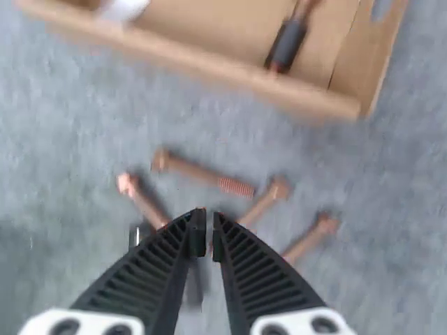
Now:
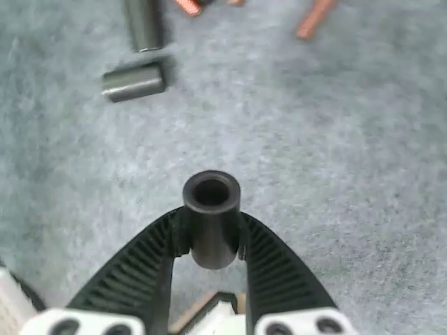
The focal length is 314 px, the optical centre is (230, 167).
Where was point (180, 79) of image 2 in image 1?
hidden
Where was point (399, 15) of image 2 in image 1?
[337, 286]
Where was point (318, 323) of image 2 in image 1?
on the gripper
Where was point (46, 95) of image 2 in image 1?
[41, 286]
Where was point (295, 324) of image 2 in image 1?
on the gripper
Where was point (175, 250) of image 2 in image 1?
on the gripper
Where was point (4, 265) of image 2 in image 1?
out of view
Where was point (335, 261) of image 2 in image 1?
out of view
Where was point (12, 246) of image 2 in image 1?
out of view
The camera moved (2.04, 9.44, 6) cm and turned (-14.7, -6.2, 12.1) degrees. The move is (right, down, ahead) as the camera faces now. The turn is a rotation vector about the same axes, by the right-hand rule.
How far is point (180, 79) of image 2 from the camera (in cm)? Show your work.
In image 1: hidden, so can't triangulate
Estimated depth ≈ 19.7 cm
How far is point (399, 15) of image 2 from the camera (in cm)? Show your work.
In image 1: (337, 286)
Lens distortion: small
With the camera's turn undone = (337, 286) rotated by (14.7, 6.2, -12.1) degrees = (384, 176)
Shift in y = 176 - 15 = 161 px
Pixels from centre = 176 - 167 = 9 px
Depth = (focal length × move down - pixels from centre × move ahead) / shift = (314 × 9.44 - 9 × 6) / 161 = (2964.16 - 54) / 161 = 2910.16 / 161 = 18.1 cm
